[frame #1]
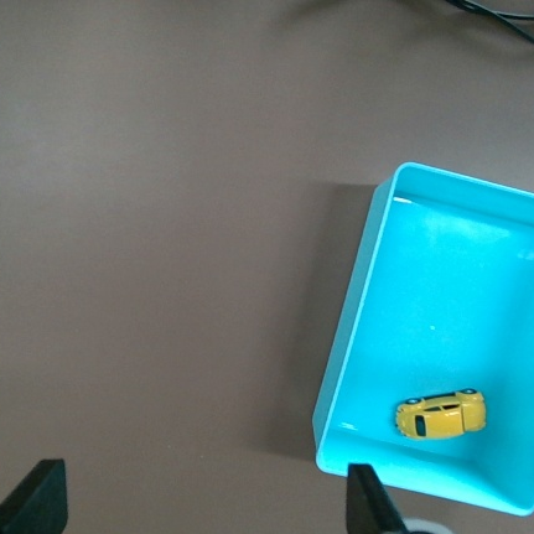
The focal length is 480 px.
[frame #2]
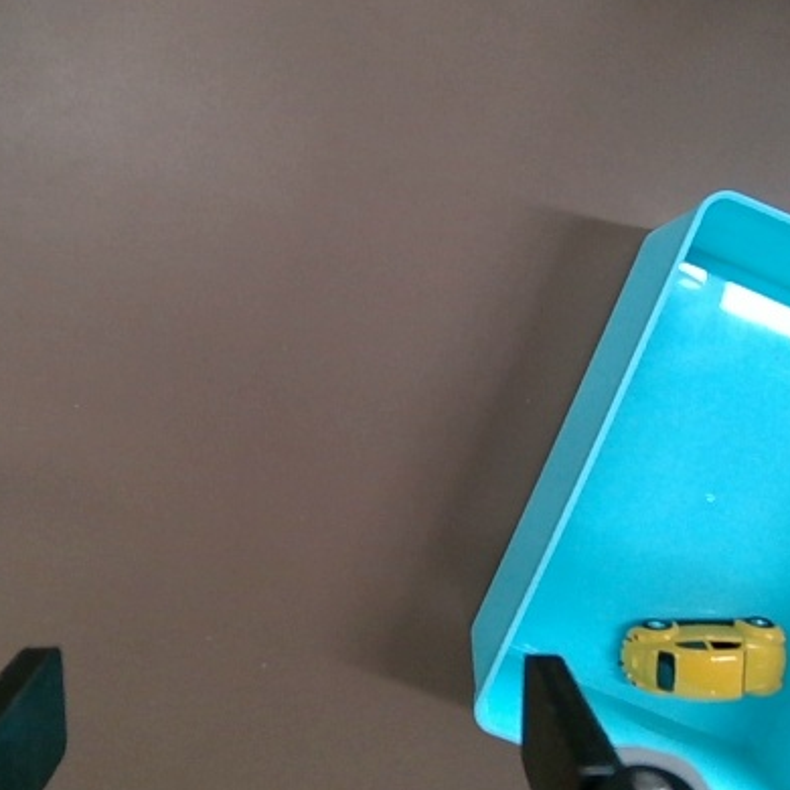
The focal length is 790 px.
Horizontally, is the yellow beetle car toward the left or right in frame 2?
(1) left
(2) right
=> 2
